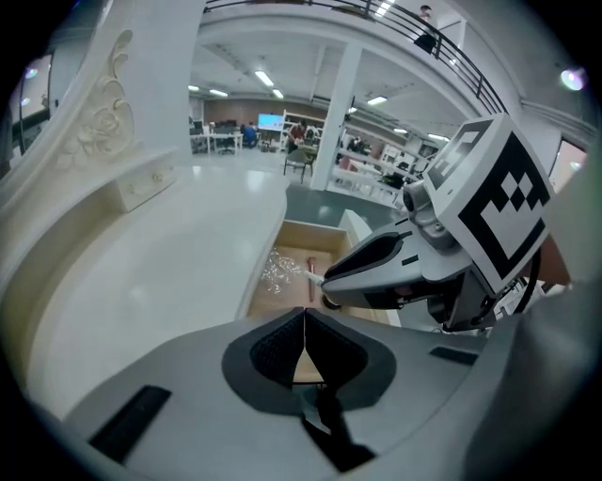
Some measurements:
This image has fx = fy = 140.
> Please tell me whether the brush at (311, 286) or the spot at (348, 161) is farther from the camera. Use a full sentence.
Of the brush at (311, 286) and the spot at (348, 161), the one farther from the camera is the spot at (348, 161).
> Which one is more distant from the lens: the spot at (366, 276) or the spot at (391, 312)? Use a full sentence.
Out of the spot at (366, 276) and the spot at (391, 312), the one further from the camera is the spot at (391, 312).
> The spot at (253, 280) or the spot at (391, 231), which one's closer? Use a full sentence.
When the spot at (391, 231) and the spot at (253, 280) are compared by distance to the camera, the closer is the spot at (391, 231).
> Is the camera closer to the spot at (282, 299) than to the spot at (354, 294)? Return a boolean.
false
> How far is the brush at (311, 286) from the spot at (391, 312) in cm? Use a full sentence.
Taking depth into account, the brush at (311, 286) and the spot at (391, 312) are 17.2 cm apart.
